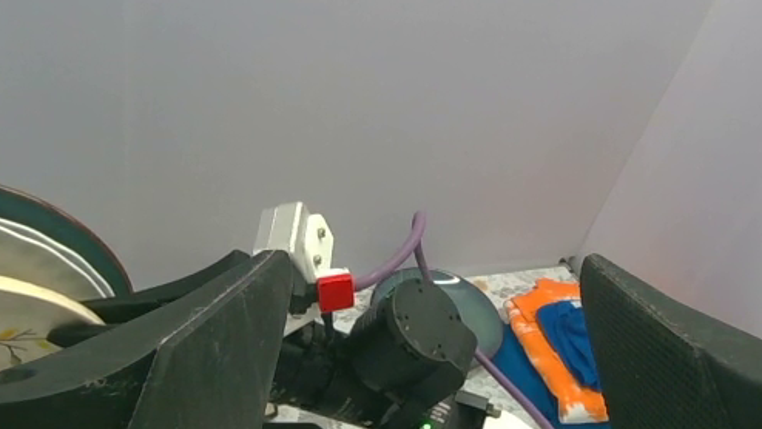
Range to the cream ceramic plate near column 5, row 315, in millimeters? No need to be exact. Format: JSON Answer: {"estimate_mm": 338}
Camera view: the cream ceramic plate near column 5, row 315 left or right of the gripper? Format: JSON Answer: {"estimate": "left"}
